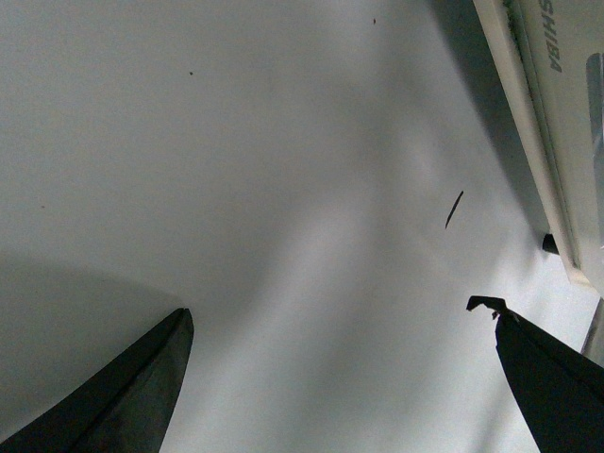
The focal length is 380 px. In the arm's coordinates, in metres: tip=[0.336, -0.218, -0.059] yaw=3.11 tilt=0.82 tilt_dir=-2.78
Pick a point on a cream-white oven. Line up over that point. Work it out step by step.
Cream-white oven: pixel (557, 124)
Where the gripper would land: (269, 283)
Gap right in the picture ≈ 0.110 m
Gap up in the picture ≈ 0.054 m
Picture right, in the arm's axes = (cos(yaw), sin(yaw)) = (cos(3.11), sin(3.11)) = (-1.000, 0.032)
Picture up, in the arm's axes = (-sin(yaw), cos(yaw)) = (-0.032, -1.000)
Move = gap right × picture right + gap up × picture up = 0.110 × (-1.000, 0.032) + 0.054 × (-0.032, -1.000) = (-0.112, -0.050) m
Target = tip + move = (0.336, -0.218) + (-0.112, -0.050) = (0.224, -0.268) m
Length of the move = √((-0.112)² + (-0.050)²) = 0.123 m
Lined up before the move (within 0.02 m)? 0.123 ≥ 0.02, so no
